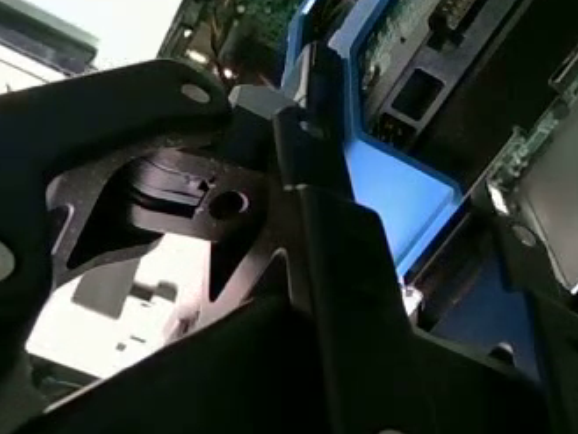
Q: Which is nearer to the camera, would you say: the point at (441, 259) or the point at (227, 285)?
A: the point at (227, 285)
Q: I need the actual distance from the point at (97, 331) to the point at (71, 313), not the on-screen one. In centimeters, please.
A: approx. 3 cm
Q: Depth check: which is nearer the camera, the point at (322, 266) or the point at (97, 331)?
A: the point at (322, 266)
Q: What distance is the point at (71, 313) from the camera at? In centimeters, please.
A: approx. 60 cm
